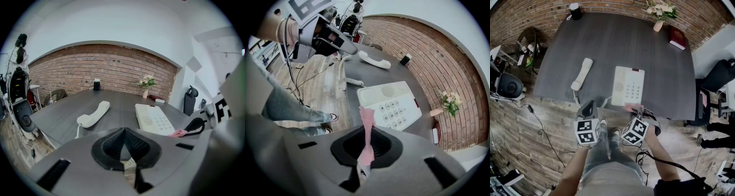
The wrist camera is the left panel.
checking depth order, the spot at (x=158, y=78) or the spot at (x=124, y=54) nearer the camera?
The spot at (x=124, y=54)

checking depth order, the spot at (x=120, y=95) or the spot at (x=139, y=107) nearer the camera?
The spot at (x=139, y=107)

checking depth order, the spot at (x=157, y=121) or the spot at (x=115, y=114) nearer the camera?
The spot at (x=157, y=121)

What is the distance between the camera and the spot at (x=76, y=136)? A rough figure will do.
Approx. 13 centimetres

Please estimate how far the spot at (x=124, y=54) lies from the spot at (x=120, y=95). A rough figure will do.
Approx. 61 centimetres

